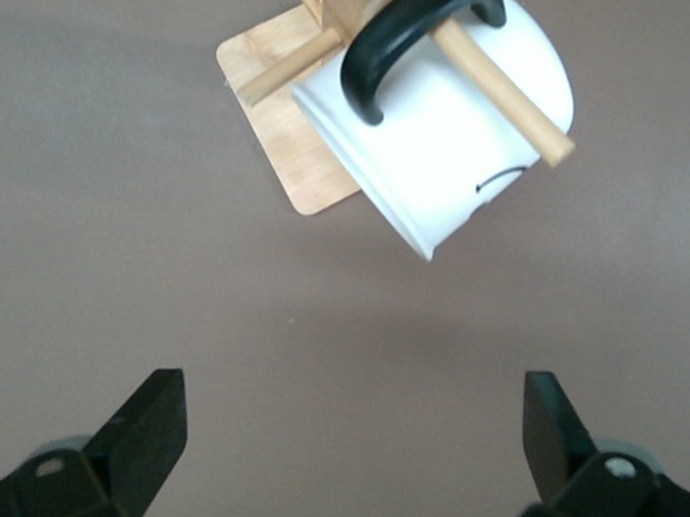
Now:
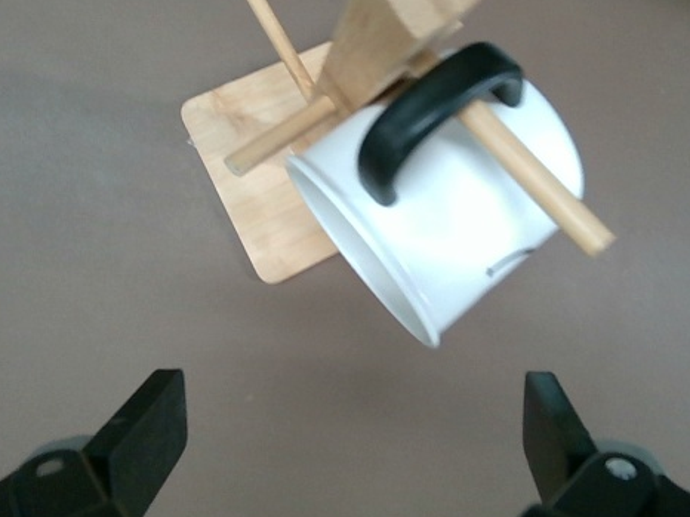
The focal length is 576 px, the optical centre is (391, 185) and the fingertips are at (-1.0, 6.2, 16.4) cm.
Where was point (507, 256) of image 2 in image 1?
[498, 173]
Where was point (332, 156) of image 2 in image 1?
[325, 81]
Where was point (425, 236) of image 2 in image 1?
[411, 154]
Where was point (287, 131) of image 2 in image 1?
[295, 62]
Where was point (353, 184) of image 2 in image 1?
[342, 106]
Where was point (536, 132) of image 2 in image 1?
[517, 51]
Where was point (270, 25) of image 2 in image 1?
out of view
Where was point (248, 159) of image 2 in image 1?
[257, 89]
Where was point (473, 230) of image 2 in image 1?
[458, 148]
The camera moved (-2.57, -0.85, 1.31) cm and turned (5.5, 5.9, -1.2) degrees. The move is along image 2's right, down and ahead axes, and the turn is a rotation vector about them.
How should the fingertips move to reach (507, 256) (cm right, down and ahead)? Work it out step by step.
Same point in image 1: (498, 173)
Lens distortion: small
Corrected for the turn = (498, 173) rotated by (-5.5, -5.9, 1.2) degrees = (437, 230)
Shift in x = 437 - 507 = -70 px
Pixels from centre = 437 - 391 = 46 px
Depth = (focal length * move right - pixels from centre * move ahead) / shift = (576 * (-2.57) - 46 * 1.31) / (-70) = (-1480.32 - 60.26) / (-70) = -1540.58 / (-70) = 22.0 cm
Right of the camera = (x - centre x) * depth / focal length = (507 - 391) * 22.0 / 576 = 4.4 cm
Down from the camera = (y - centre y) * depth / focal length = (256 - 185) * 22.0 / 576 = 2.7 cm
Offset = (right, down, depth) - fingertips = (4.4, 2.7, 22.0) - (-1.0, 6.2, 16.4) = (5.4, -3.5, 5.6) cm
Would the fingertips close on that exact spot? no
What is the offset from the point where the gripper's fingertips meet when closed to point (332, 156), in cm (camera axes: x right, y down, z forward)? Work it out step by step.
Same point in image 1: (325, 81)
Lens distortion: small
Corrected for the turn = (325, 81) rotated by (-5.5, -5.9, 1.2) degrees = (267, 134)
Shift in x = 267 - 332 = -65 px
Pixels from centre = 267 - 391 = -124 px
Depth = (focal length * move right - pixels from centre * move ahead) / shift = (576 * (-2.57) - (-124) * 1.31) / (-65) = (-1480.32 - (-162.44)) / (-65) = -1317.88 / (-65) = 20.3 cm
Right of the camera = (x - centre x) * depth / focal length = (332 - 391) * 20.3 / 576 = -2.1 cm
Down from the camera = (y - centre y) * depth / focal length = (156 - 185) * 20.3 / 576 = -1.0 cm
Offset = (right, down, depth) - fingertips = (-2.1, -1.0, 20.3) - (-1.0, 6.2, 16.4) = (-1.1, -7.2, 3.9) cm
Would the fingertips close on that exact spot? no
